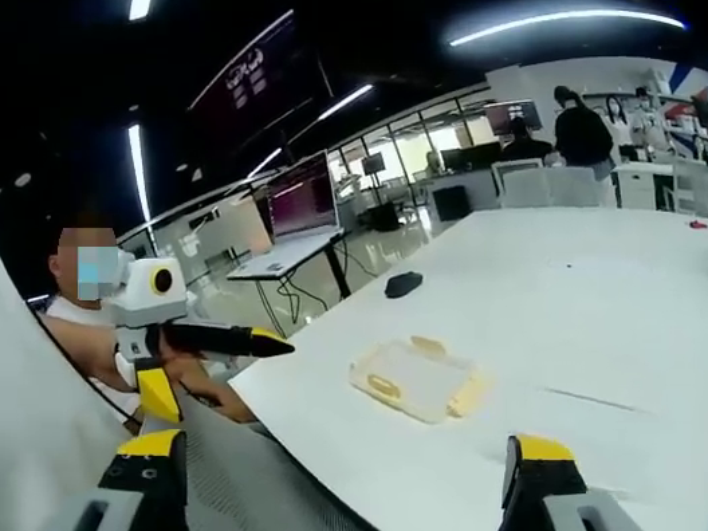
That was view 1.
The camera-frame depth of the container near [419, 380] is thirty-five centimetres.
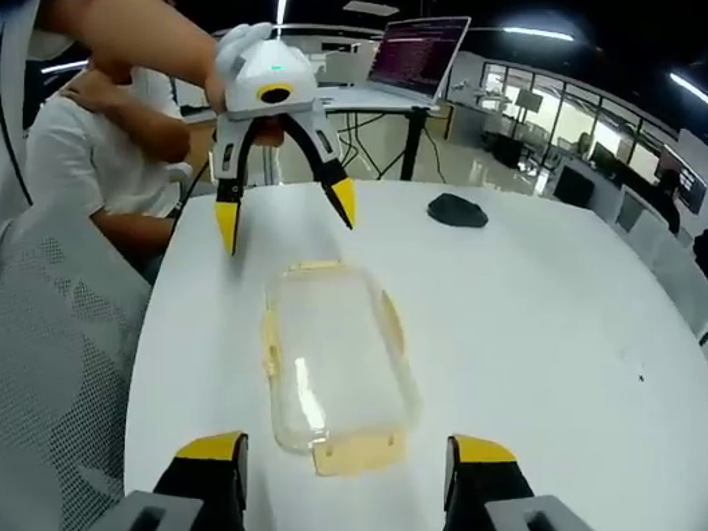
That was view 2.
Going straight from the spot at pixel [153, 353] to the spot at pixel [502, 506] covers twenty-seven centimetres.
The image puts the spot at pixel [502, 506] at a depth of five centimetres.
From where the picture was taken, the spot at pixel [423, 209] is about forty-five centimetres away.
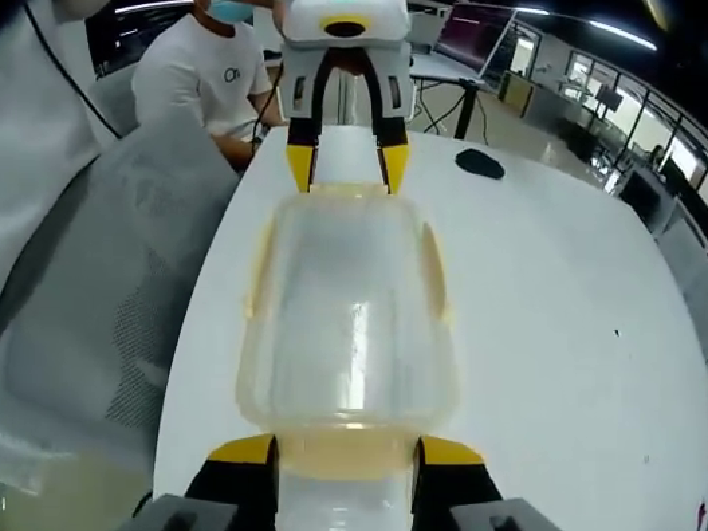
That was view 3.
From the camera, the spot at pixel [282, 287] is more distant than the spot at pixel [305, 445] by eleven centimetres.
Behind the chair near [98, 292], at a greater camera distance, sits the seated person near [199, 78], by thirty-four centimetres.
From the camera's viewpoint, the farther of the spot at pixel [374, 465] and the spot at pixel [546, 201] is the spot at pixel [546, 201].
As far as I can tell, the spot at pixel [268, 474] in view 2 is fourteen centimetres from the camera.
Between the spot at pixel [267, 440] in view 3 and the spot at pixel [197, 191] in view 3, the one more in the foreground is the spot at pixel [267, 440] in view 3.
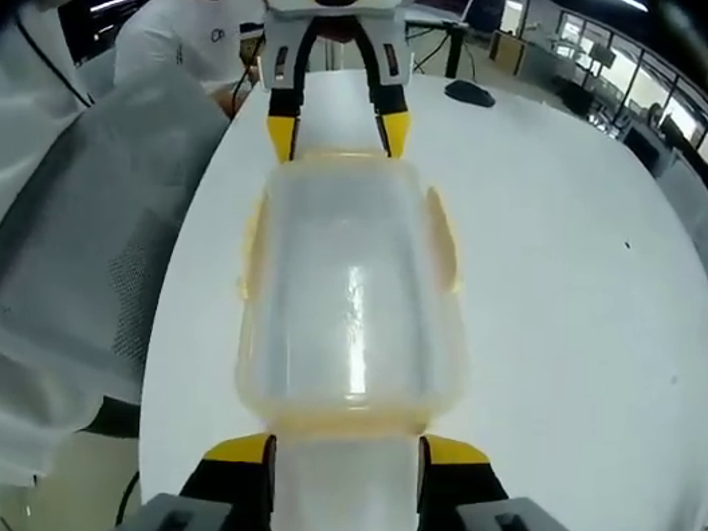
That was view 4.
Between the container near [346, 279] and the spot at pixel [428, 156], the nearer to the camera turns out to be the container near [346, 279].
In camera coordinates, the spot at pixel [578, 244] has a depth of twenty-six centimetres.
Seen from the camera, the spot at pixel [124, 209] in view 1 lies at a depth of three hundred fifty-one centimetres.
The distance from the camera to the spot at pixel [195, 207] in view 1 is four hundred forty-eight centimetres.
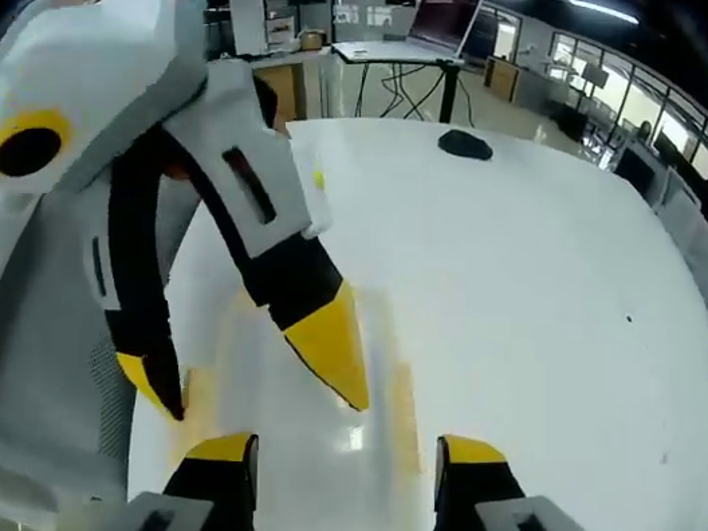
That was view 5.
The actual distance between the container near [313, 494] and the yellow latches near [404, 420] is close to nine centimetres.
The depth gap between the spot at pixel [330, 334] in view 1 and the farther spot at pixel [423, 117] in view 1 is three hundred ninety-one centimetres.
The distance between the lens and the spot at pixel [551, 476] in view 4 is thirteen centimetres.
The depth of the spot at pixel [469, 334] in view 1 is forty-one centimetres.
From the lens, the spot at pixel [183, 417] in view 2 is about sixteen centimetres away.
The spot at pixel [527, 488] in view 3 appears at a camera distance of seventeen centimetres.
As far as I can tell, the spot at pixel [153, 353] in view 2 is twenty centimetres from the camera.
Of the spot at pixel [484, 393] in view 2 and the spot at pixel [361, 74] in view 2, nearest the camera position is the spot at pixel [484, 393] in view 2.
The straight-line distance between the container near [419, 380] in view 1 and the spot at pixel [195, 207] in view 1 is five hundred twenty-two centimetres.
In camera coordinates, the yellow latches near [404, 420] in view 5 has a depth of nineteen centimetres.
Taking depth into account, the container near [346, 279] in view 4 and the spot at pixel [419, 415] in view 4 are twelve centimetres apart.
